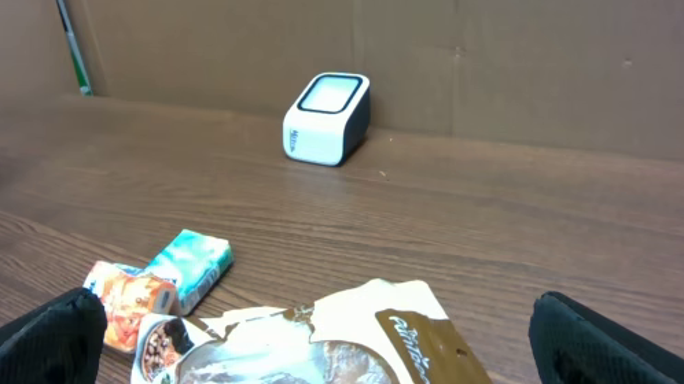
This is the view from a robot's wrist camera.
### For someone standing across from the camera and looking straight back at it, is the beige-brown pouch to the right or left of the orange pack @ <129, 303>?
left

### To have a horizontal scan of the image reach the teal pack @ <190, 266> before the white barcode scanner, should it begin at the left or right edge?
left

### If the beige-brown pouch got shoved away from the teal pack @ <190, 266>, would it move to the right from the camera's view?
yes

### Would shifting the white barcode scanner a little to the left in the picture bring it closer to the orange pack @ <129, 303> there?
yes

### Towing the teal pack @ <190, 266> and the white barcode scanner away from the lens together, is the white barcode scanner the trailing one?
no

